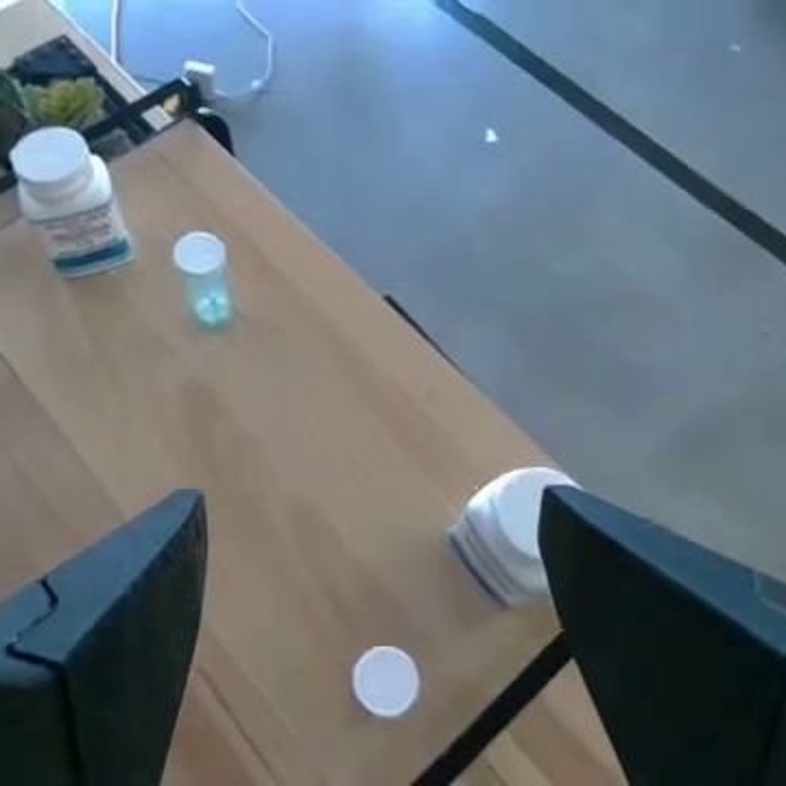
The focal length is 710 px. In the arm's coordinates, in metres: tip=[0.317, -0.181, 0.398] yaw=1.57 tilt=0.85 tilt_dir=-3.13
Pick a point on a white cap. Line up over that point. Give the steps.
White cap: pixel (383, 673)
Going straight down, the gripper lands at: (352, 670)
Error right in the picture ≈ 0.012 m
Error up in the picture ≈ -0.001 m
Picture right, in the arm's axes = (cos(yaw), sin(yaw)) = (cos(1.57), sin(1.57)) = (0.001, 1.000)
Picture up, in the arm's axes = (-sin(yaw), cos(yaw)) = (-1.000, 0.001)
Move = error right · picture right + error up · picture up = 0.012 · (0.001, 1.000) + (-0.001) · (-1.000, 0.001) = (0.001, 0.012) m
New position = tip + move = (0.317, -0.181) + (0.001, 0.012) = (0.318, -0.169) m
Distance to move = √(0.001² + 0.012²) = 0.012 m
Lined up to begin with (within 0.02 m)? 0.012 < 0.02, so yes
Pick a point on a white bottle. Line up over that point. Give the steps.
White bottle: pixel (68, 204)
Going straight down, the gripper lands at: (352, 670)
Error right in the picture ≈ -0.148 m
Error up in the picture ≈ 0.233 m
Picture right, in the arm's axes = (cos(yaw), sin(yaw)) = (cos(1.57), sin(1.57)) = (0.001, 1.000)
Picture up, in the arm's axes = (-sin(yaw), cos(yaw)) = (-1.000, 0.001)
Move = error right · picture right + error up · picture up = -0.148 · (0.001, 1.000) + 0.233 · (-1.000, 0.001) = (-0.233, -0.148) m
New position = tip + move = (0.317, -0.181) + (-0.233, -0.148) = (0.084, -0.329) m
Distance to move = √((-0.233)² + (-0.148)²) = 0.276 m
Lined up to begin with (within 0.02 m)? 0.276 ≥ 0.02, so no
